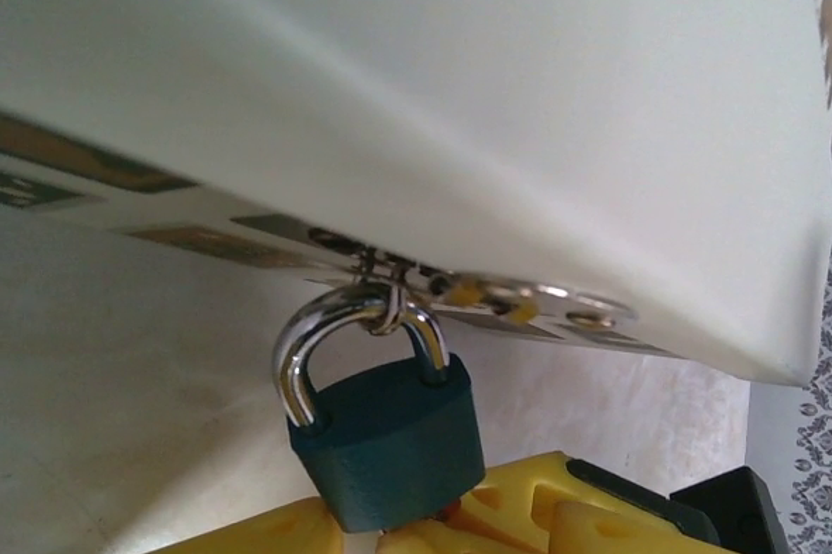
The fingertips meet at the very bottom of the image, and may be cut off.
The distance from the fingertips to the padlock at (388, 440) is 3.2 cm.
